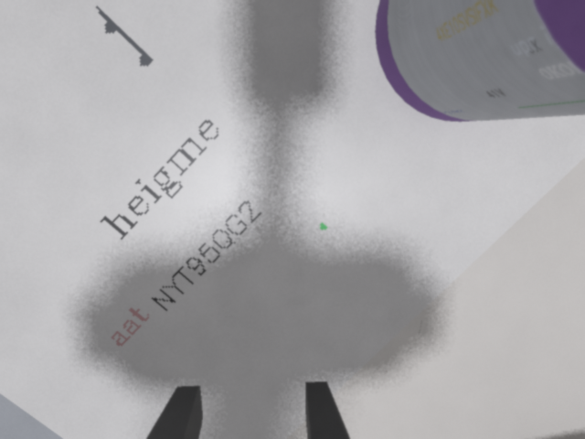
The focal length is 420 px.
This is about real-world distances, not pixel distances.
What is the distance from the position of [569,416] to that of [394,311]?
0.09 meters

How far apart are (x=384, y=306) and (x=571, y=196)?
0.08 metres

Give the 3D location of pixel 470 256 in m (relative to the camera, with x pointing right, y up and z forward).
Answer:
(0.066, -0.014, 0.155)

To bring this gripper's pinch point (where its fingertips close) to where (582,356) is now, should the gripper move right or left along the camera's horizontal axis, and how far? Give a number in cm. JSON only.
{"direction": "right", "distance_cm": 12.7}

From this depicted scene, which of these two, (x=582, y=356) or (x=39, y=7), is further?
(x=582, y=356)

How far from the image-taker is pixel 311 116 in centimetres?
14.2

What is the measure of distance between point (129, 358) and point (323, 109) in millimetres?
114

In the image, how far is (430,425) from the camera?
0.17 m

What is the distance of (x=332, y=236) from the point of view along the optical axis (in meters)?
0.15

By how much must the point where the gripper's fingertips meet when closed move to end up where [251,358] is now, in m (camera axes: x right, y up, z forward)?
(-0.003, 0.002, 0.029)

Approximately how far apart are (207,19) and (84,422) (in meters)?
0.15

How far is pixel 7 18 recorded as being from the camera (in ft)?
0.43

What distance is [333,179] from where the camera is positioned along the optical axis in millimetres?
147

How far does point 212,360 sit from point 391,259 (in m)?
0.08

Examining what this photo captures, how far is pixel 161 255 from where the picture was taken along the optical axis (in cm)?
14.9

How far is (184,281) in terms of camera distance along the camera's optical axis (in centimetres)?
15.1

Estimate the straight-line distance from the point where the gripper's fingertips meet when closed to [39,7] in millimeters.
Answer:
138

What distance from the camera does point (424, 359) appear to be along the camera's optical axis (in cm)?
16.3

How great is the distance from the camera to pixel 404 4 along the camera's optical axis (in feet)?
0.35

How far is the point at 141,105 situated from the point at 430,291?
0.12 metres

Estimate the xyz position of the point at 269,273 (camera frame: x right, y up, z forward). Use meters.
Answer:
(-0.008, -0.020, 0.152)

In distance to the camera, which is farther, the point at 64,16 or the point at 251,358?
the point at 251,358

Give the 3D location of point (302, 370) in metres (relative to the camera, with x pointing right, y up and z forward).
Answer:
(0.004, -0.058, 0.161)
